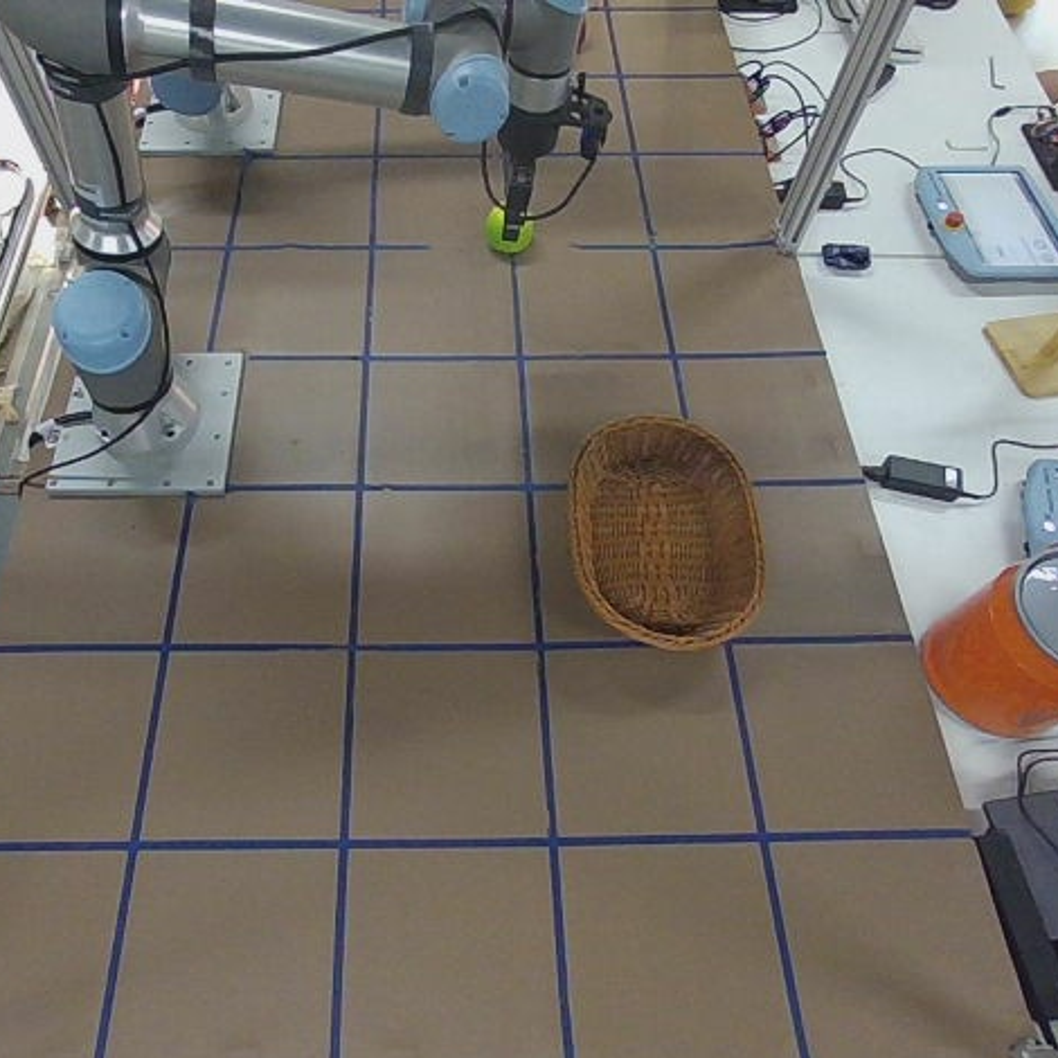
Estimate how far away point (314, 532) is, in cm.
114.7
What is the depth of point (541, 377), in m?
1.283
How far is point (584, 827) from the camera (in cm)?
95.4
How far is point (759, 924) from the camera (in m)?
0.902
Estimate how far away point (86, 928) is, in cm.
90.7
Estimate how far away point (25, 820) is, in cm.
96.2
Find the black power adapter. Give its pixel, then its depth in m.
(919, 478), 1.254 m
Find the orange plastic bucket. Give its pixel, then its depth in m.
(1050, 638), 0.922 m
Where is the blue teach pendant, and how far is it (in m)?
(987, 223), 1.524 m
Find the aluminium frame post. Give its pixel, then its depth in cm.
(874, 50), 110.2 cm
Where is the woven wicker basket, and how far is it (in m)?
(667, 525), 1.129 m
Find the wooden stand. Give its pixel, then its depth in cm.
(1050, 354), 136.7 cm
